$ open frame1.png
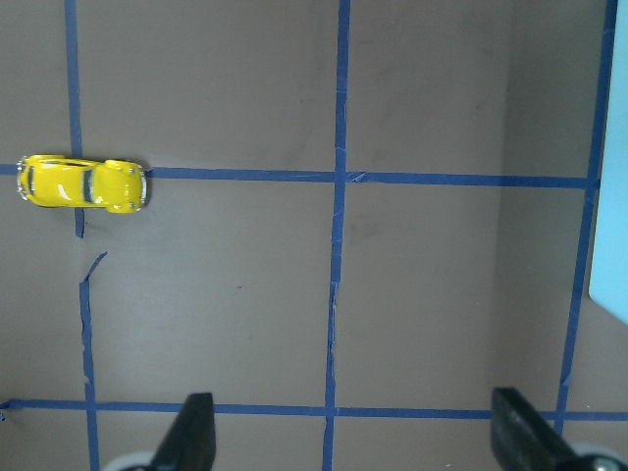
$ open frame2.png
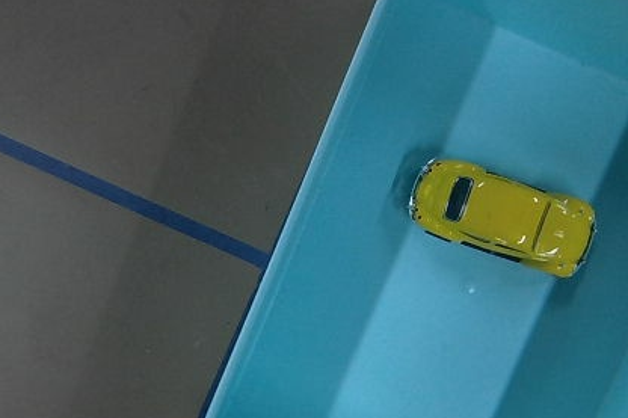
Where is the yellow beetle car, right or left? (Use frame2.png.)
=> Right
